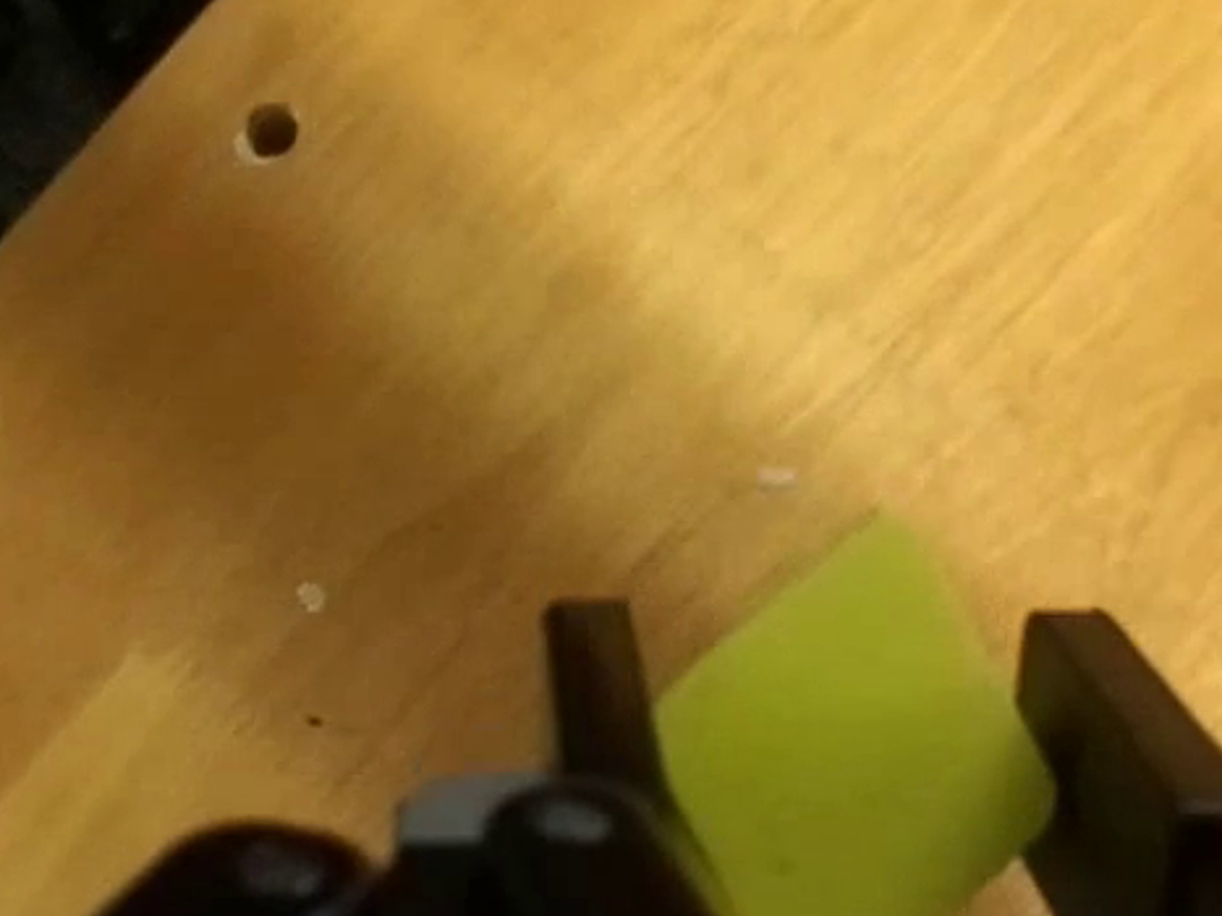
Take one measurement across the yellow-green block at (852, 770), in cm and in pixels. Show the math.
Physical span ≈ 3.0 cm
Edge pixels: (738, 628), (959, 904)
Span in pixels = √((959 − 738)² + (904 − 628)²) = 354 px
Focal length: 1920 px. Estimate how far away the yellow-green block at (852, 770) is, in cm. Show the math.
Depth = focal length × physical span / span in pixels = 1920 × 3.0 / 354 = 16.3 cm
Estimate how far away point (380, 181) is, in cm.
33.5
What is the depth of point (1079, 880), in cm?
15.4
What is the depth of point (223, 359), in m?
0.333
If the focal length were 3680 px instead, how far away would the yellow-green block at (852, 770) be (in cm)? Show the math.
Depth = focal length × physical span / span in pixels = 3680 × 3.0 / 354 = 31.2 cm
